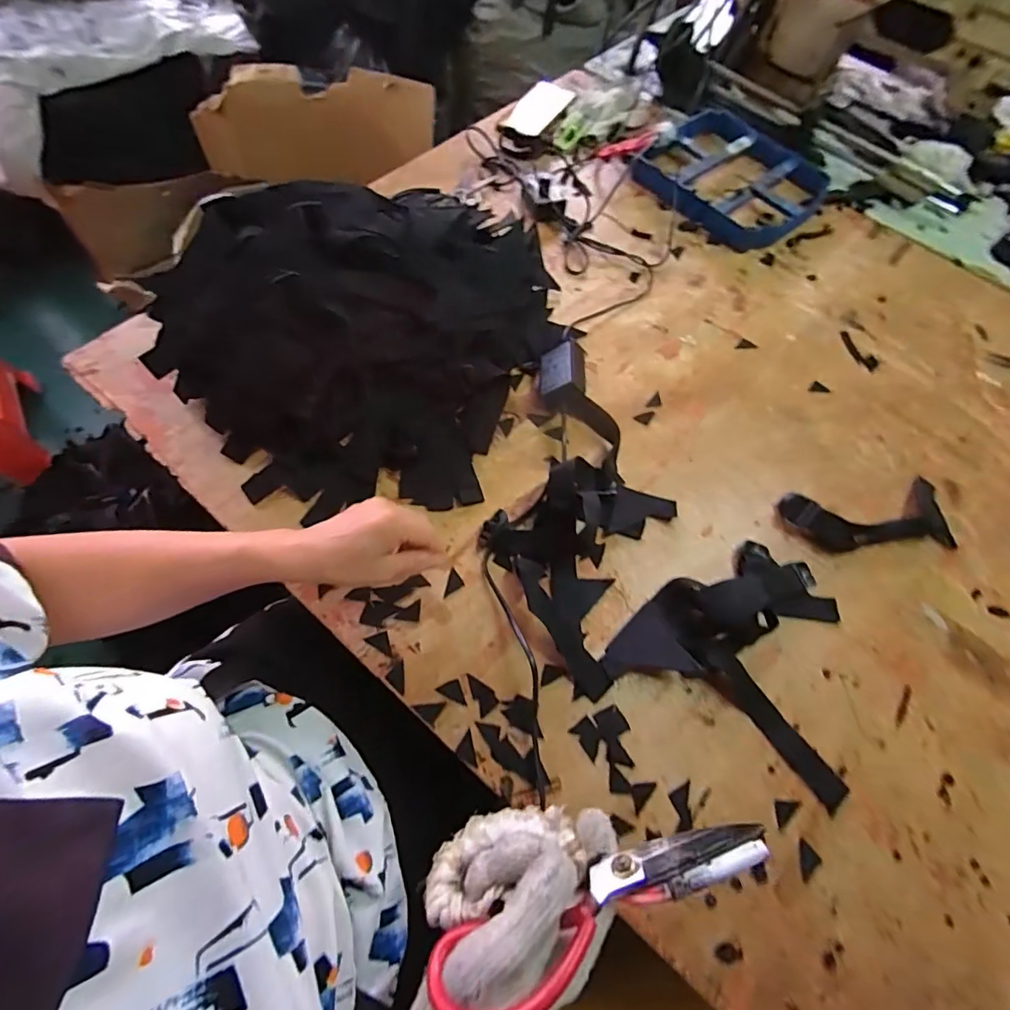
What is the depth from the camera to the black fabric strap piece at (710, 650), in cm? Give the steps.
Edge pixels: (608, 644), (848, 792)
Physical size parallel to the image plane ≈ 26.2 cm
Size in pixels = √((848 − 608)² + (792 − 644)²) = 282 px
Focal length ≈ 510 px
Depth = focal length × physical size / size in pixels = 510 × 26.2 / 282 = 47.4 cm
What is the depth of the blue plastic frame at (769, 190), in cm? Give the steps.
Edge pixels: (674, 127), (802, 224)
Physical size parallel to the image plane ≈ 24.9 cm
Size in pixels = √((802 − 674)² + (224 − 127)²) = 161 px
Depth = focal length × physical size / size in pixels = 510 × 24.9 / 161 = 78.9 cm
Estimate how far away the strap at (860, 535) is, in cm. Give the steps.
Edge pixels: (778, 520), (942, 513)
Physical size parallel to the image plane ≈ 17.4 cm
Size in pixels = √((942 − 778)² + (520 − 513)²) = 164 px
Depth = focal length × physical size / size in pixels = 510 × 17.4 / 164 = 54.1 cm
